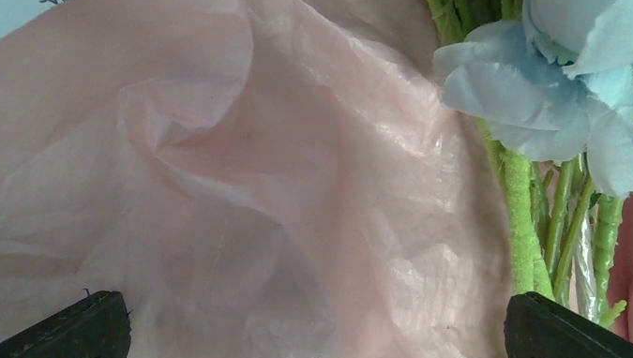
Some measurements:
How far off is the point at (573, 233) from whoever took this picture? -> 13.8cm.
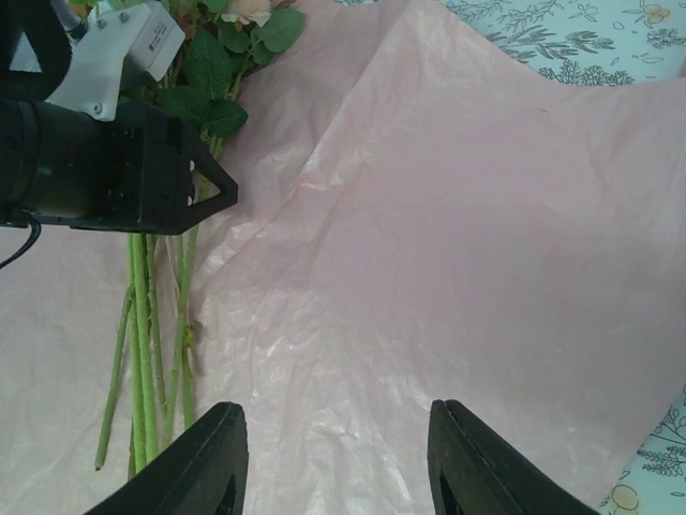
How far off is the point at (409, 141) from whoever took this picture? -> 33.2cm.
